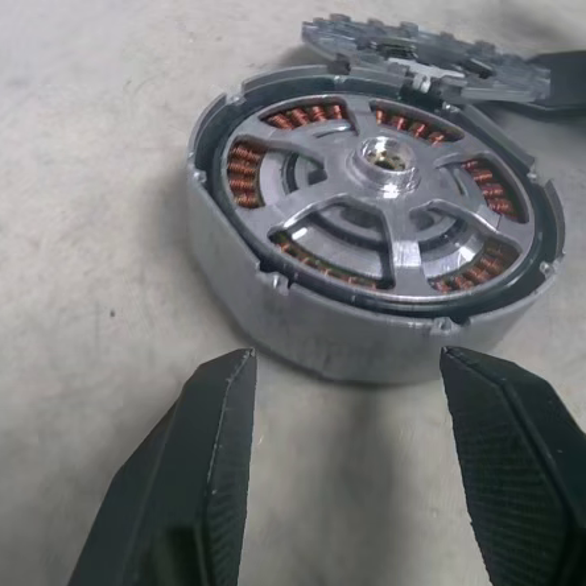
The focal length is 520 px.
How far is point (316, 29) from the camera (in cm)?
15.9
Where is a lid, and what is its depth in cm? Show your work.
Location: (490, 71)
Endpoints: (303, 29), (548, 92)
Span in the image = √((548 − 303)² + (92 − 29)²) = 253 px
True span ≈ 7.8 cm
Distance from the camera = focal length × true span ÷ span in the image = 520 × 7.8 ÷ 253 = 16.0 cm
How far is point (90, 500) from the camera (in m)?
0.09
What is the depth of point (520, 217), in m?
0.12
